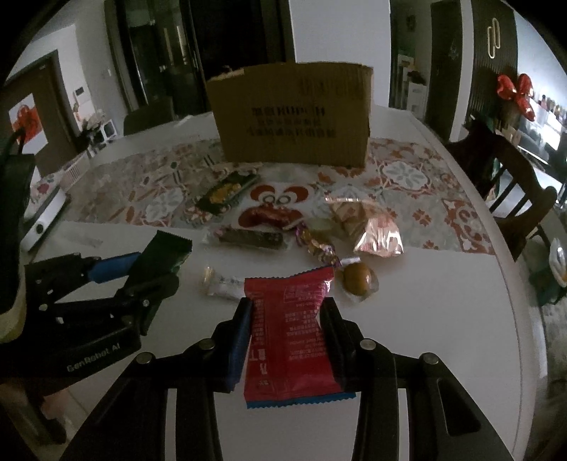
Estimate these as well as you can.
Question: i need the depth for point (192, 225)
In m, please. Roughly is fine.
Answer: About 0.25m from the camera.

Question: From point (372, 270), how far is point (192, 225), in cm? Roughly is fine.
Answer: My estimate is 21cm.

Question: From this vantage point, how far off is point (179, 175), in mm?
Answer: The depth is 351mm.

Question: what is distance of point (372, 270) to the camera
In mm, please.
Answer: The depth is 177mm.

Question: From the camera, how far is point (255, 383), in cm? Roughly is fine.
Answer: Depth: 8cm.

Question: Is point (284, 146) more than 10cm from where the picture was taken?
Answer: Yes

